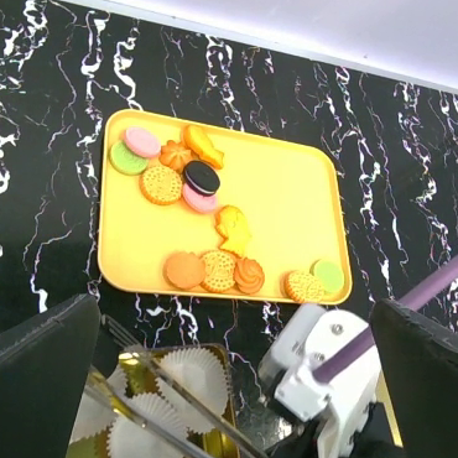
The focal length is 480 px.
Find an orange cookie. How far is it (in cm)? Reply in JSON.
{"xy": [161, 182], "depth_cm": 54.1}
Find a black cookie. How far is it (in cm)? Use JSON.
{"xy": [199, 176], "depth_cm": 55.5}
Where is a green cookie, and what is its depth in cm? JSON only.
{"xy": [123, 157], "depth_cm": 53.7}
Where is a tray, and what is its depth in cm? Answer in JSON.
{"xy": [280, 182], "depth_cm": 62.7}
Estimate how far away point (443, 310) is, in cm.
66.7
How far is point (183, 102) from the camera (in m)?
0.615
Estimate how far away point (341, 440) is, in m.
0.218
